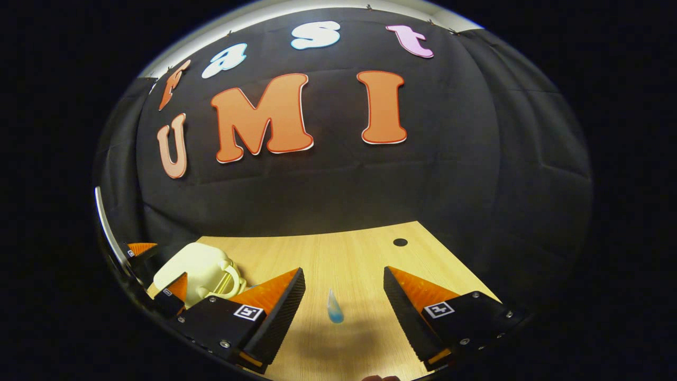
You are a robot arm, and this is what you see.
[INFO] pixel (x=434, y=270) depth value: 40.3 cm.
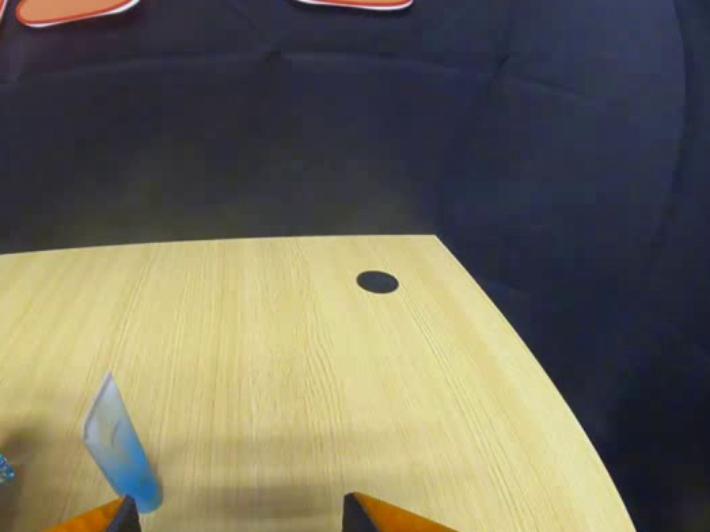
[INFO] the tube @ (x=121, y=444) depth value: 21.4 cm.
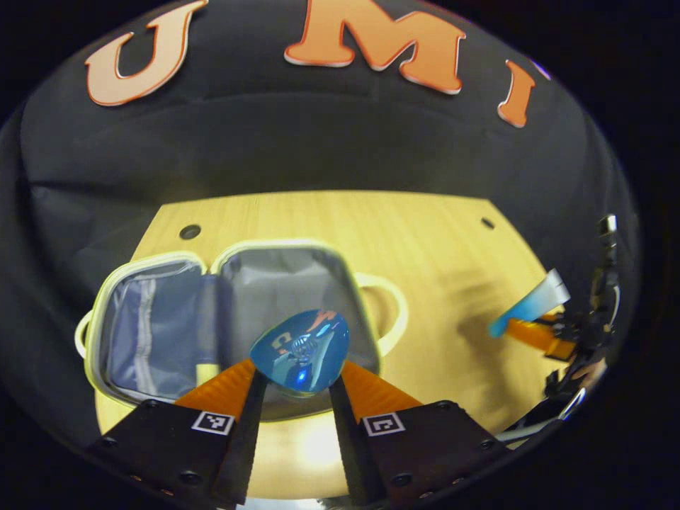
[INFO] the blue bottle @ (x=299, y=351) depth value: 10.0 cm.
